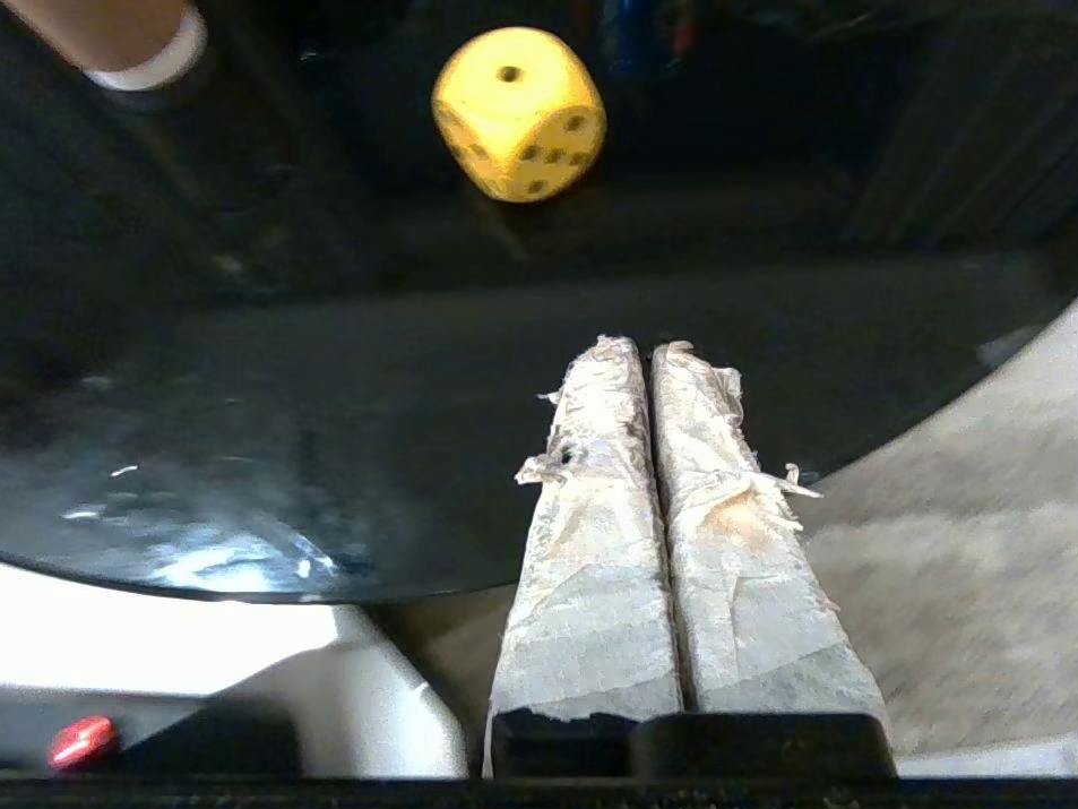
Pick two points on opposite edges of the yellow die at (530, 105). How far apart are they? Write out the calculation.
Actual size ≈ 6.2 cm
Edges: (452, 153), (586, 72)
Apparent size = √((586 − 452)² + (153 − 72)²) = 157 px
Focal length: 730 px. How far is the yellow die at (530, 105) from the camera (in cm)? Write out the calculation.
Depth = focal length × actual size / apparent size = 730 × 6.2 / 157 = 28.8 cm
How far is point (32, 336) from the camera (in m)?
0.312
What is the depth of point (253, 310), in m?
0.308
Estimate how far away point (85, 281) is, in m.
0.319
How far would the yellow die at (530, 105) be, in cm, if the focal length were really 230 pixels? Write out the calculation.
Depth = focal length × actual size / apparent size = 230 × 6.2 / 157 = 9.1 cm
